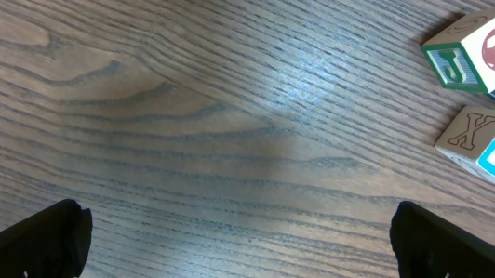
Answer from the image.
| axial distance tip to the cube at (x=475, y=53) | 0.064 metres |
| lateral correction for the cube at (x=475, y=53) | right by 0.113 metres |
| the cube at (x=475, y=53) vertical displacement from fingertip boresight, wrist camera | up by 0.036 metres |
